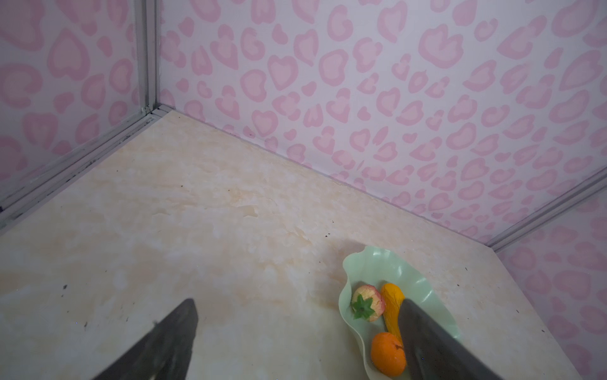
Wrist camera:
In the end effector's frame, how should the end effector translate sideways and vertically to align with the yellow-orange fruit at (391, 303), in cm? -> Shift 16.6 centimeters right and 23.9 centimeters down.
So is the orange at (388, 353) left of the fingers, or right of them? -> Pretty sure it's right.
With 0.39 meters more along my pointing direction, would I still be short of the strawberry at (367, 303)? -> No.
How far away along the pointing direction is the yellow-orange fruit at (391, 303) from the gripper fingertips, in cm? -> Still 18.2 centimeters.
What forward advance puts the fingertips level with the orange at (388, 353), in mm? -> Roughly 109 millimeters.
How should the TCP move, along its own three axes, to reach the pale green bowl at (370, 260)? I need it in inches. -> Shift 5.6 inches right, 8.0 inches down and 9.4 inches forward.
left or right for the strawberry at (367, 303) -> My answer: right.
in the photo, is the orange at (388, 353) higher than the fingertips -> No.
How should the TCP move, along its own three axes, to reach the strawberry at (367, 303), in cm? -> The hand-frame displacement from the fingertips to the strawberry at (367, 303) is 11.6 centimeters right, 21.4 centimeters down and 16.4 centimeters forward.
